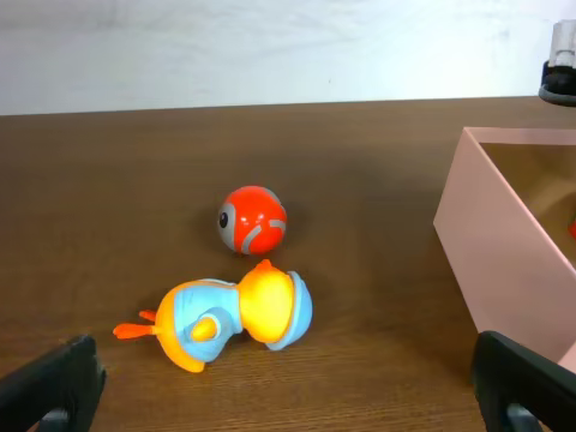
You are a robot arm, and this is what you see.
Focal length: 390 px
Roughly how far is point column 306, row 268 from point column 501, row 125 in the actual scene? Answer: They're about 40.6 cm apart.
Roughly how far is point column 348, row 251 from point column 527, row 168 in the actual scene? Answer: They're about 16.6 cm apart.
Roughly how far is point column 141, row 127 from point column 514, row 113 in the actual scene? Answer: They're about 55.6 cm apart.
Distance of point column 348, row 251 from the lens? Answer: Depth: 35.0 cm.
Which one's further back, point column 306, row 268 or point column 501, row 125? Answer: Point column 501, row 125 is further.
